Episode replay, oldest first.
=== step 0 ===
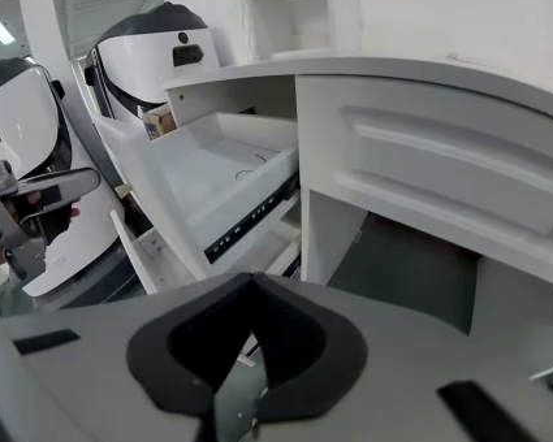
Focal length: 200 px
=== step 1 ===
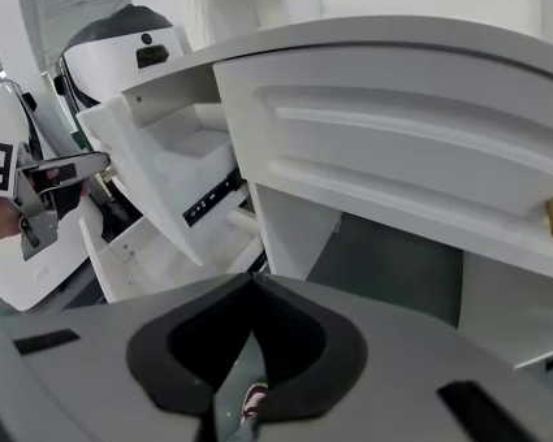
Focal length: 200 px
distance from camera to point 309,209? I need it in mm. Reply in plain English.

Measured from the camera, point 309,209 is 511 mm away.

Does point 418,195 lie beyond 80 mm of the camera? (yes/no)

Yes.

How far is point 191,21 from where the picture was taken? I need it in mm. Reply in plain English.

From the lens, point 191,21 is about 314 mm away.

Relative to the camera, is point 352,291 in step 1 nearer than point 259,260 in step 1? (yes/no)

No.

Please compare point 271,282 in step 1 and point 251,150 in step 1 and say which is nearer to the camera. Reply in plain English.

Checking point 271,282 in step 1 against point 251,150 in step 1, the one with less depth is point 271,282 in step 1.

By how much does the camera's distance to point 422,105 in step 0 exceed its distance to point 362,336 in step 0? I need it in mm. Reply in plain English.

The distance from the camera to point 422,105 in step 0 exceeds that to point 362,336 in step 0 by 59 mm.

